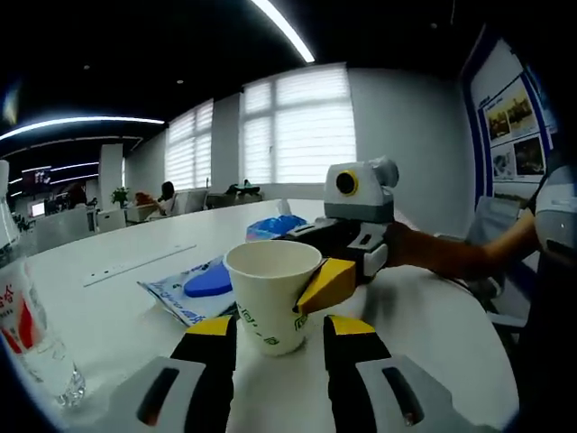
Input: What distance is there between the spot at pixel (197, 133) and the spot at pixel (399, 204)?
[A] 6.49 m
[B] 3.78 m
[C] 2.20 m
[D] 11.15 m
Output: [B] 3.78 m
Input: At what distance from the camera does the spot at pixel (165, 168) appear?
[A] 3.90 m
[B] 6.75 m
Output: [A] 3.90 m
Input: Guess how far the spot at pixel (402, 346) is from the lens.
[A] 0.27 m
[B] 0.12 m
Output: [B] 0.12 m
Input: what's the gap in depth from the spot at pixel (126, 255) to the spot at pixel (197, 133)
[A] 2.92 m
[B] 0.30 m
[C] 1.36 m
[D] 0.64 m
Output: [A] 2.92 m
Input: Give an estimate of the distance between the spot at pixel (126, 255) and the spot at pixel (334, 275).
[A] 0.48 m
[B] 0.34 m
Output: [A] 0.48 m
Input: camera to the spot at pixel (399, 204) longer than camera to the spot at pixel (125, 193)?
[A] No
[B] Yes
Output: [A] No
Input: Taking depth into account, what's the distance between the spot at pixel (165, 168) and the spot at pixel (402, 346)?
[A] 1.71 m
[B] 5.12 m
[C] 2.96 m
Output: [B] 5.12 m
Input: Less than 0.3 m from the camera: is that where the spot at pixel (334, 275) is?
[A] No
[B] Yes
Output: [B] Yes
